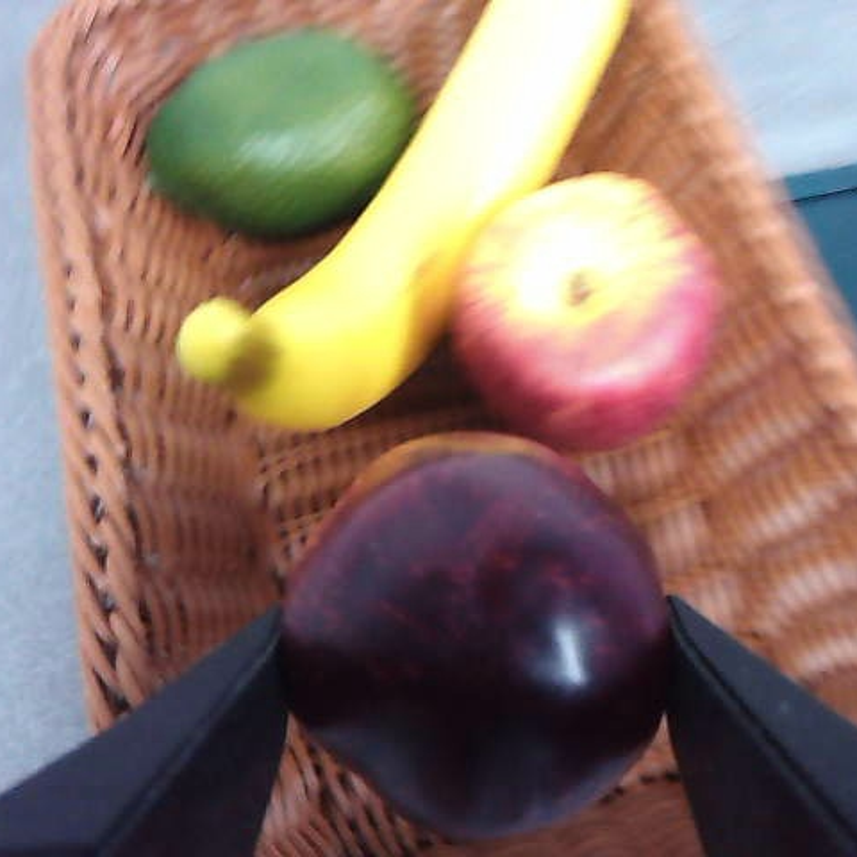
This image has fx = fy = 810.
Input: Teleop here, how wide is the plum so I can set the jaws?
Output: I'd estimate 5.0 cm.
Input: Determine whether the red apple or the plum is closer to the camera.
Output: Pretty sure it's the plum.
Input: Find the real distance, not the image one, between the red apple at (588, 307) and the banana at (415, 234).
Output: Looks like 5.7 cm.
